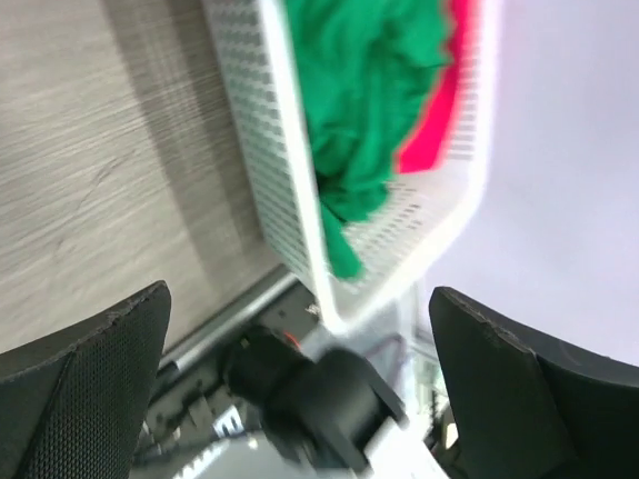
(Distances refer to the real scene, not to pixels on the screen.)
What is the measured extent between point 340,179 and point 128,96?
18.0 cm

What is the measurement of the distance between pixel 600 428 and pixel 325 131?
1.046 ft

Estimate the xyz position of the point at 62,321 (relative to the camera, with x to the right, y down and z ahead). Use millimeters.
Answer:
(-166, 53, 278)

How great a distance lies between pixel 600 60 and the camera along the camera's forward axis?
1.219 ft

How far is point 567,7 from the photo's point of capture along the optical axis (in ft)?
1.21

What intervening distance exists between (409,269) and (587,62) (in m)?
0.24

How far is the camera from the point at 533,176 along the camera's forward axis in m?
0.46

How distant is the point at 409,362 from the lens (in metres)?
0.70

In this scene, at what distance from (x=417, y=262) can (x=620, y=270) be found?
226mm

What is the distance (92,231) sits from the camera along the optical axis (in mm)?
277

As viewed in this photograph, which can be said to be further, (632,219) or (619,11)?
(632,219)

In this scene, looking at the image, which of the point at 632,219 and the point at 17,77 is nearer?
the point at 17,77

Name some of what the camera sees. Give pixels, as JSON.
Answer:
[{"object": "white mesh basket", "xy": [268, 137]}]

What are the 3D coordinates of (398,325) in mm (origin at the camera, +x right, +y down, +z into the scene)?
(119, 129, 662)

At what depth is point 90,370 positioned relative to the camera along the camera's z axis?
0.09 meters

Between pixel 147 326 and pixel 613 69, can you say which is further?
pixel 613 69

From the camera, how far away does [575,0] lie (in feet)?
1.19

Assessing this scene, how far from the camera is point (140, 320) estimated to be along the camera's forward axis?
0.12m
